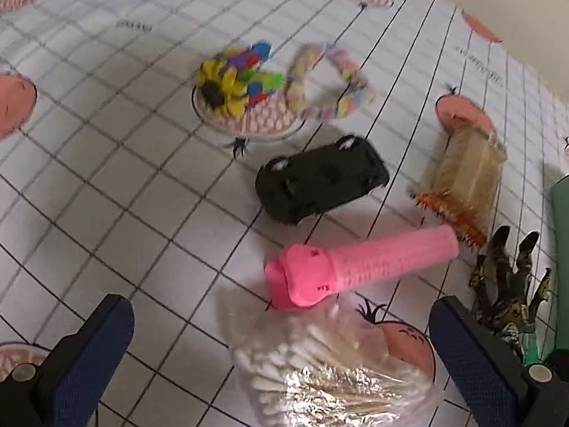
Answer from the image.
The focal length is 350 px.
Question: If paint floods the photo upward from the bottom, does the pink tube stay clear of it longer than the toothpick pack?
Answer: no

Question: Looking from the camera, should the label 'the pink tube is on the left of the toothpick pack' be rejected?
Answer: no

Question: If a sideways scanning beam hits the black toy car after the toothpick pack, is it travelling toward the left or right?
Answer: left

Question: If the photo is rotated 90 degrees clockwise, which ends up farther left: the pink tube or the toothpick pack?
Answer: the pink tube

